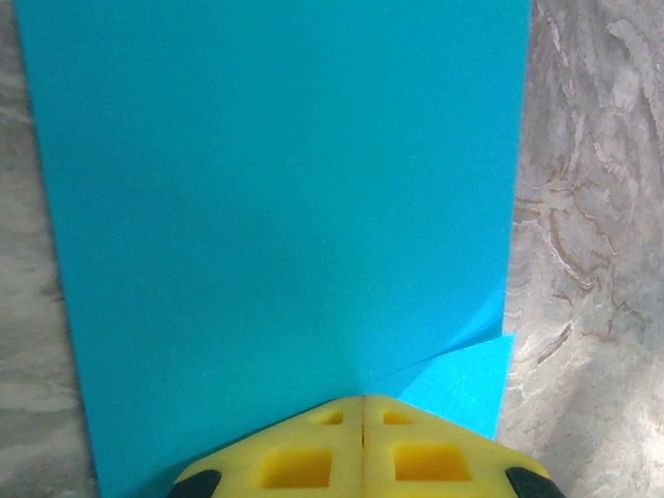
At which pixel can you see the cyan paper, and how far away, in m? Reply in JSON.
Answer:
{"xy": [277, 192], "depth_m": 0.073}

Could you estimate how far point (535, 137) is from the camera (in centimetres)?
12.0

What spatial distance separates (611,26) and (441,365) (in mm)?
118

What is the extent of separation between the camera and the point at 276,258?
0.246 feet

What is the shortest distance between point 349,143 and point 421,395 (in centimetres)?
6.2

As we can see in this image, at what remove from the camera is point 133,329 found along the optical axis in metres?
0.062

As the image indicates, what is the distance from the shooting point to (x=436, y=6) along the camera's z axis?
0.088m

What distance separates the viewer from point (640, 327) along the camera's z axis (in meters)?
0.217

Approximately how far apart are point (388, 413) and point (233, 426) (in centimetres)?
2.7

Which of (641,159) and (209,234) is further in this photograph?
(641,159)

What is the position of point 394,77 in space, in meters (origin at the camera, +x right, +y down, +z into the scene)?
(0.012, -0.032, 0.085)

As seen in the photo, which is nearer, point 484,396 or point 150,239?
point 150,239

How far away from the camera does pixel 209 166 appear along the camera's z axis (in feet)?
0.215

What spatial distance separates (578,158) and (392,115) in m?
0.084

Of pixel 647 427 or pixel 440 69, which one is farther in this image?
pixel 647 427

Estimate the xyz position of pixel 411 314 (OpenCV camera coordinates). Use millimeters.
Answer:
(17, 14, 99)

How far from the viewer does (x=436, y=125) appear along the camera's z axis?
0.094 meters

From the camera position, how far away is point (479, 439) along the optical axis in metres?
0.070
